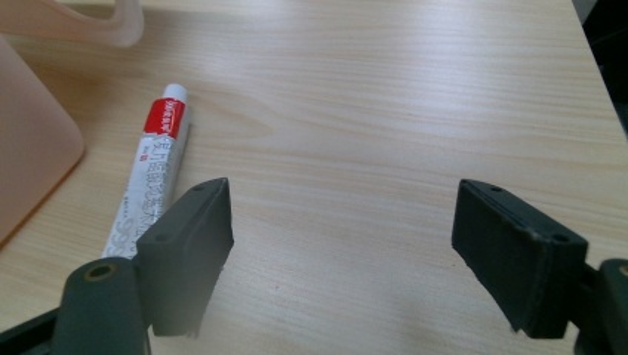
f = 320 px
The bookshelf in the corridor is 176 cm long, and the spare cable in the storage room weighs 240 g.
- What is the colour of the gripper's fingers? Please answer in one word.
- Black
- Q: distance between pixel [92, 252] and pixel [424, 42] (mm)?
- That's roughly 251 millimeters.
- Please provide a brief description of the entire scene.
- A white and red tube lies on a light wood-grain surface, next to a partly visible pale pink object on the left. Two dark gripper fingers extend into the lower part of the view, with an open space between them.
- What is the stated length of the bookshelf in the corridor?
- 176 cm
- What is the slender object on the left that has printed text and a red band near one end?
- A tube with a cap
